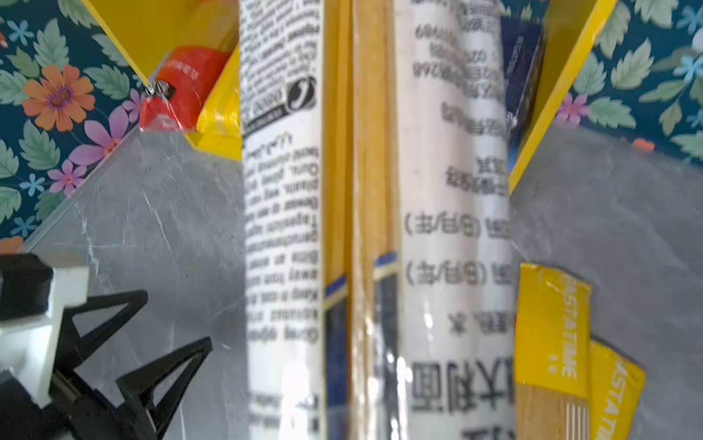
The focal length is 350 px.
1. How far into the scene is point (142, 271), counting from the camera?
539 millimeters
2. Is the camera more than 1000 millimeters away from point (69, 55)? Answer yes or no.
No
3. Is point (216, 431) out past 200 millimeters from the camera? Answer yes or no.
Yes
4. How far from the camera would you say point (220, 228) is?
559 millimeters
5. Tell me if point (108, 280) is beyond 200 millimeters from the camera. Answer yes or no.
Yes
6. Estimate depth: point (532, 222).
505 millimeters
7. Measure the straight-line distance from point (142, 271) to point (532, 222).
583 millimeters
